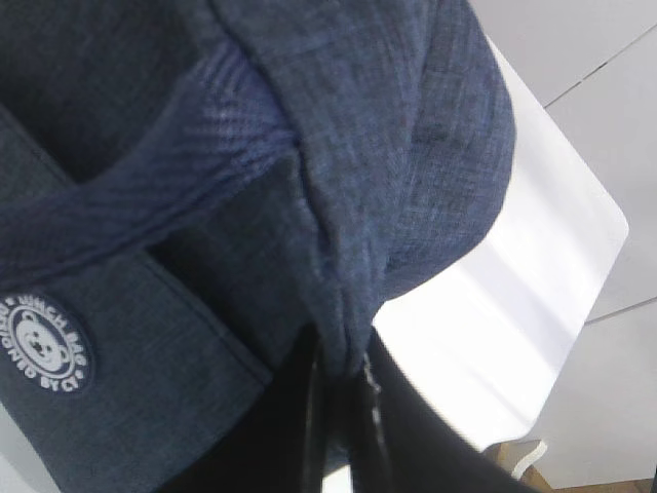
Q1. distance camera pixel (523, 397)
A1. About 357 mm.

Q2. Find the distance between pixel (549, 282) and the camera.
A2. About 444 mm.

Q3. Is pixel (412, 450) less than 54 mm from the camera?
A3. No.

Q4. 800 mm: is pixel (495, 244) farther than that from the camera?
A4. No.

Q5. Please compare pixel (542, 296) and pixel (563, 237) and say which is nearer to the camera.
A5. Pixel (542, 296).

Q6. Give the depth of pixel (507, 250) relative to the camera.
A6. About 425 mm.

